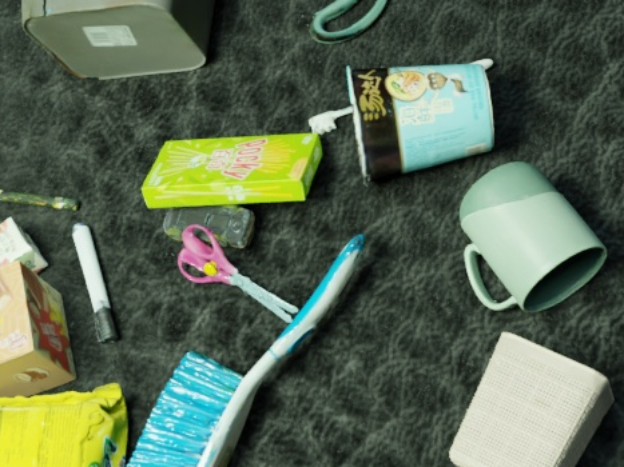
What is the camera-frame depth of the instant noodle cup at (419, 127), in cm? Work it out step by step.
Edge pixels: (353, 118), (493, 118)
Physical span across the line of sight: about 12.5 cm
Span in pixels = 493 - 353 = 140 px
Focal length: about 1230 px
Depth = focal length * physical span / span in pixels = 1230 * 12.5 / 140 = 109.8 cm
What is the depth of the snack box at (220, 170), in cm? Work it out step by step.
Edge pixels: (144, 178), (318, 168)
Physical span across the line of sight: about 16.3 cm
Span in pixels = sqrt((318 - 144)^2 + (178 - 168)^2) = 174 px
Depth = focal length * physical span / span in pixels = 1230 * 16.3 / 174 = 115.2 cm
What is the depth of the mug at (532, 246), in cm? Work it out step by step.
Edge pixels: (472, 184), (566, 299)
Physical span across the line of sight: about 12.6 cm
Span in pixels = sqrt((566 - 472)^2 + (299 - 184)^2) = 149 px
Depth = focal length * physical span / span in pixels = 1230 * 12.6 / 149 = 104.0 cm
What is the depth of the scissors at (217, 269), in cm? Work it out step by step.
Edge pixels: (183, 230), (289, 323)
Physical span across the line of sight: about 12.9 cm
Span in pixels = sqrt((289 - 183)^2 + (323 - 230)^2) = 141 px
Depth = focal length * physical span / span in pixels = 1230 * 12.9 / 141 = 112.5 cm
